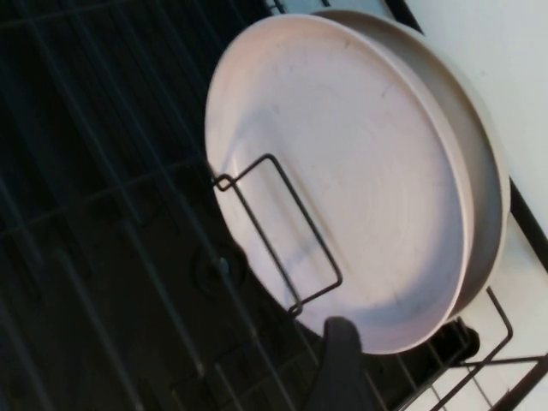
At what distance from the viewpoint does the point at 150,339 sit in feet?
1.012

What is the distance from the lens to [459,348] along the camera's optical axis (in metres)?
0.371

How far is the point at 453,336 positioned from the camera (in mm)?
372

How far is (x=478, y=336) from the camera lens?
0.364 metres

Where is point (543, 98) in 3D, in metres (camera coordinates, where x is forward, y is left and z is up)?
(0.277, -0.146, 0.060)

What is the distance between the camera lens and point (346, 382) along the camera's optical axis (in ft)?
0.278

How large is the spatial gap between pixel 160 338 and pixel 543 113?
250 millimetres

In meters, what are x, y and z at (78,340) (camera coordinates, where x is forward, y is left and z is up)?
(0.291, 0.105, -0.072)

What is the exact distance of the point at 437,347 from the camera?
377 millimetres

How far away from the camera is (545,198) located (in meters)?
0.296

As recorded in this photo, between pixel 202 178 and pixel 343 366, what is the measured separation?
0.268 metres

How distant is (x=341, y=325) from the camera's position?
106 millimetres

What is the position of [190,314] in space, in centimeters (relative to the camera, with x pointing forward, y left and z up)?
(32.2, 4.8, -6.4)

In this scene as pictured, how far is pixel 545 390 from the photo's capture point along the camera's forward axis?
35.1cm
